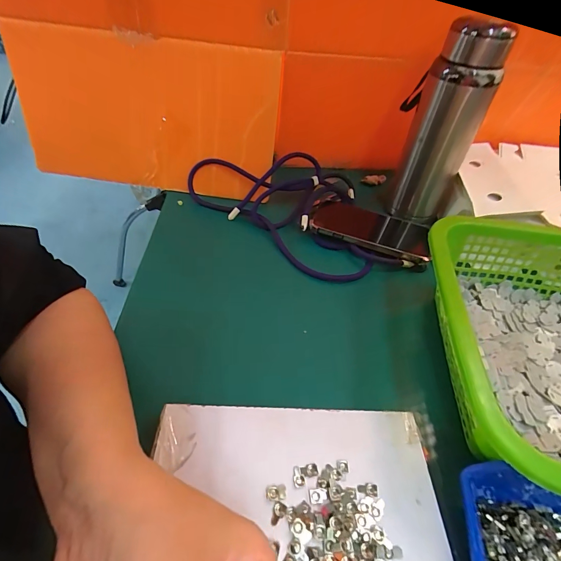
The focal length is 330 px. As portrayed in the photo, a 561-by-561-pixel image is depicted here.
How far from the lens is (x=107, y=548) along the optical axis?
13.6cm

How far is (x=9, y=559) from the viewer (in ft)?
0.53

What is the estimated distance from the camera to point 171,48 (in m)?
0.42

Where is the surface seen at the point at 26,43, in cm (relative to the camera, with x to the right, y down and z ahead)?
(-34.3, -32.0, 44.2)

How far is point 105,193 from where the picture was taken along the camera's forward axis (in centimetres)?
162.4

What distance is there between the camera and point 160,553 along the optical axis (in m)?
0.13

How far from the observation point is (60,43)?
0.43 metres

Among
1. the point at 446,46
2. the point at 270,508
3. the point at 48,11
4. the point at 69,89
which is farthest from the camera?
the point at 69,89

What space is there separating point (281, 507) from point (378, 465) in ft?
0.26

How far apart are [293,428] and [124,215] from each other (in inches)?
67.27

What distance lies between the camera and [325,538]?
21.2 cm

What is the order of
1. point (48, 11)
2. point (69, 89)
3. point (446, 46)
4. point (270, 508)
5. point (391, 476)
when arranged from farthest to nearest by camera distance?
1. point (69, 89)
2. point (48, 11)
3. point (446, 46)
4. point (391, 476)
5. point (270, 508)

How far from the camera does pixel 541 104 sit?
0.50 metres

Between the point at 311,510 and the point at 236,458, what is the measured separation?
0.203 feet

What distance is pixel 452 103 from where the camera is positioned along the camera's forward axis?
0.39 meters

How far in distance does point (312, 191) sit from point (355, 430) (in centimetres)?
34.9

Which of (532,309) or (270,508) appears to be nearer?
(270,508)

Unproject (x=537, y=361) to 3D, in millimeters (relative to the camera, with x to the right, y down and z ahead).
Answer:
(256, 80, 325)

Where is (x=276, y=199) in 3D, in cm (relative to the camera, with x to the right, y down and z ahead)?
(-0.6, -12.5, 50.7)

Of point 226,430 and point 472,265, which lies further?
point 472,265

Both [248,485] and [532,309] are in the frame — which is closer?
[248,485]

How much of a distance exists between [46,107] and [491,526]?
0.74 meters

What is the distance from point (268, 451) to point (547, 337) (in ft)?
1.04
